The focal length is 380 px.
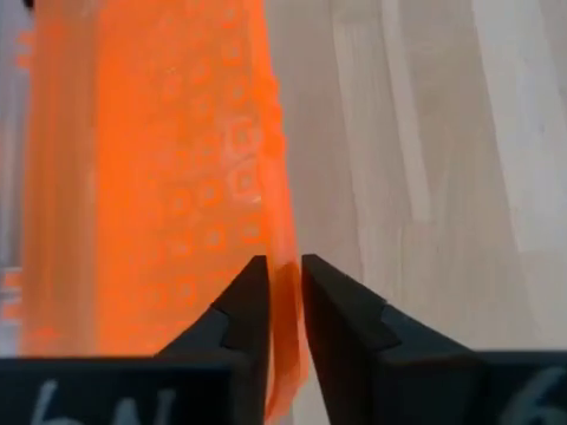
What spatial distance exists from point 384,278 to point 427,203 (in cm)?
5.1

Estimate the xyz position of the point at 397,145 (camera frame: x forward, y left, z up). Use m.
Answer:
(0.239, -0.067, 0.040)

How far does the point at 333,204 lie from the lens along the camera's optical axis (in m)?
0.228

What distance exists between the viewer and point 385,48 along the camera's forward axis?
9.76 inches

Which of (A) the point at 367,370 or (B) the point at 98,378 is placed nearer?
(B) the point at 98,378

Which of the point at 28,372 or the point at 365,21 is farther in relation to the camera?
the point at 365,21

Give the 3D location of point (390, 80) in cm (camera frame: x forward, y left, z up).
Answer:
(24.5, -6.5, 8.1)

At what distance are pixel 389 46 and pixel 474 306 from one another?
163 millimetres

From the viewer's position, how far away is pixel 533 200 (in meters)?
0.244

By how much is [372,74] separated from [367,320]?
0.670 feet

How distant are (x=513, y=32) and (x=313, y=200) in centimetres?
17.2

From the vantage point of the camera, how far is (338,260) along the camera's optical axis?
22.4 cm

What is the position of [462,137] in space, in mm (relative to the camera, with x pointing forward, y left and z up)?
(245, -108, 45)

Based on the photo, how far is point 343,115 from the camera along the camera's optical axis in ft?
0.780

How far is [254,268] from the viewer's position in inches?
3.86

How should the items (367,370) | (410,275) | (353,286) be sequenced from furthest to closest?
(410,275)
(353,286)
(367,370)

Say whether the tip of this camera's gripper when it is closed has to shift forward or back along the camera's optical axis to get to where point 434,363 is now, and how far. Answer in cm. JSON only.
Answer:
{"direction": "back", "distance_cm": 6.3}

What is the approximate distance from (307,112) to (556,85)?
0.525ft

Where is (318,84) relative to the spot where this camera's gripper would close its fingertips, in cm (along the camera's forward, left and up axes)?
(12.9, -2.0, 9.6)

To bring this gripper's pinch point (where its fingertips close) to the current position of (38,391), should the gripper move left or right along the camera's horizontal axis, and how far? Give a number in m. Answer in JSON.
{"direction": "left", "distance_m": 0.025}

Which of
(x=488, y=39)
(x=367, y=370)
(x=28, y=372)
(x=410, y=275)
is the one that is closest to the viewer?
(x=28, y=372)

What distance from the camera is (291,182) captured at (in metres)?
0.227

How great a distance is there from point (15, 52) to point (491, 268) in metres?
0.306

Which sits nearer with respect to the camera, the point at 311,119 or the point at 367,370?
the point at 367,370

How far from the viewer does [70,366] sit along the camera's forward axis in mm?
35

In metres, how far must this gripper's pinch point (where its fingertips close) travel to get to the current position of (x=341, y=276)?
0.020

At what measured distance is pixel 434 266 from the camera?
0.756 feet
